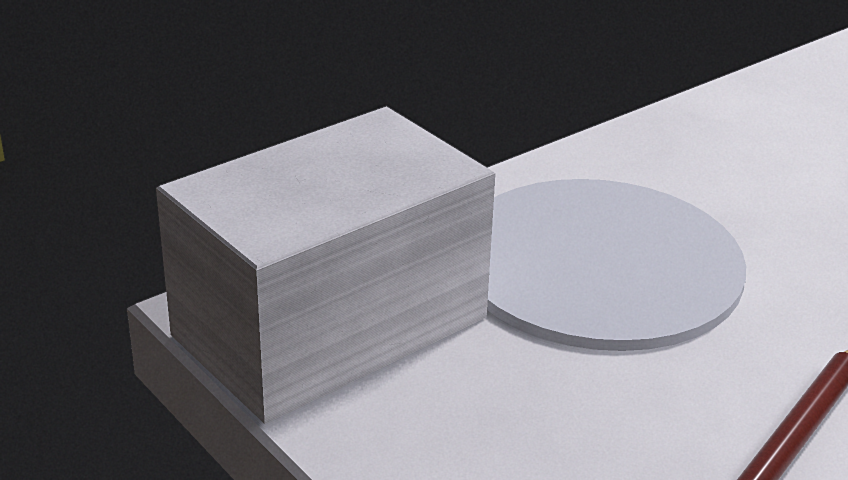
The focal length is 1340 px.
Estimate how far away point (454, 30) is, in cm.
260.7
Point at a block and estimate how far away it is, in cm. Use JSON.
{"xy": [325, 257], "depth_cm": 35.1}
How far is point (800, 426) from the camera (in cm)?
35.8
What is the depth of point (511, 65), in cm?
248.3
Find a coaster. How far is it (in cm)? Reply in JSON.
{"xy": [610, 265], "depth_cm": 42.8}
